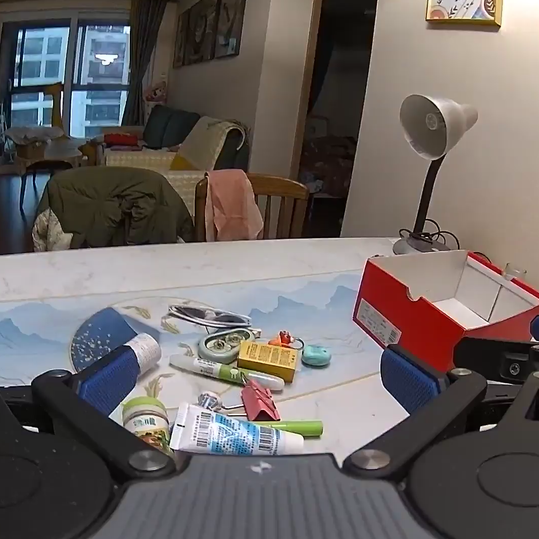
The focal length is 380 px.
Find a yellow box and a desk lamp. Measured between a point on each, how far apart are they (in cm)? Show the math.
Yellow box: pixel (276, 360), depth: about 45.7 cm
Desk lamp: pixel (433, 123), depth: about 71.2 cm
Offset in the image plane: about 54.2 cm
Depth offset = 71.2 - 45.7 = 25.5 cm
Total distance = sqrt(offset in the image plane^2 + depth offset^2) = sqrt(54.2^2 + 25.5^2) = 59.9 cm
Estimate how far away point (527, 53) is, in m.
0.736
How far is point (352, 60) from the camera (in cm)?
428.3
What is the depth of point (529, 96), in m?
0.772
